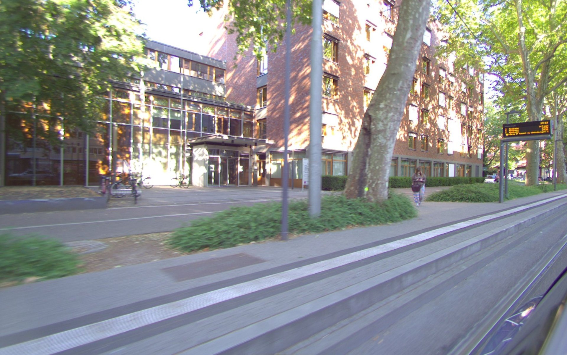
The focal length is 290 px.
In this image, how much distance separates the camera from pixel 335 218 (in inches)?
257

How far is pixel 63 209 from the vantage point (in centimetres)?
955

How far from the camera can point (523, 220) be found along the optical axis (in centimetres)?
755

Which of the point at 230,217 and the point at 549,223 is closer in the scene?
the point at 230,217

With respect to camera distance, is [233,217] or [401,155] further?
[401,155]

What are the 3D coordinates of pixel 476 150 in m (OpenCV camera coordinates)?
(32.19, -3.68, 47.86)

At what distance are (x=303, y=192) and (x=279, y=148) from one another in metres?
7.78

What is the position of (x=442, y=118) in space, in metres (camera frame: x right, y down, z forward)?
(21.41, -6.97, 38.53)

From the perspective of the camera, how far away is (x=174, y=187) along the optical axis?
20.8 m

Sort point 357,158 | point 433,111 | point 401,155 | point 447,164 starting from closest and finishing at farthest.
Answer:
1. point 357,158
2. point 401,155
3. point 433,111
4. point 447,164

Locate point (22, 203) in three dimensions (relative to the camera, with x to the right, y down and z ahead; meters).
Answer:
(-7.80, 0.84, 8.88)

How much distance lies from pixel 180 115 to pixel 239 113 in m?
5.78

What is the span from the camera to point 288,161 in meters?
5.31

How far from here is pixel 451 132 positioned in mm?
40711

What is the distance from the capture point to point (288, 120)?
5.31 meters

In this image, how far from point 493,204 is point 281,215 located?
10.1 metres

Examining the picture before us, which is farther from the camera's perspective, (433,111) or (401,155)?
(433,111)

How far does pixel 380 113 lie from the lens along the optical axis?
7800 millimetres

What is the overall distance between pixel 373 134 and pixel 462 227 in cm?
302

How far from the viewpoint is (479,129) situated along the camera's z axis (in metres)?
48.7

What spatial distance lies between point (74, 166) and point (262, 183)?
48.2ft

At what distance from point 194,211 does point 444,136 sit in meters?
38.7

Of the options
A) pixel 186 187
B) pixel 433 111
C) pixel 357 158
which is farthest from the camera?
pixel 433 111
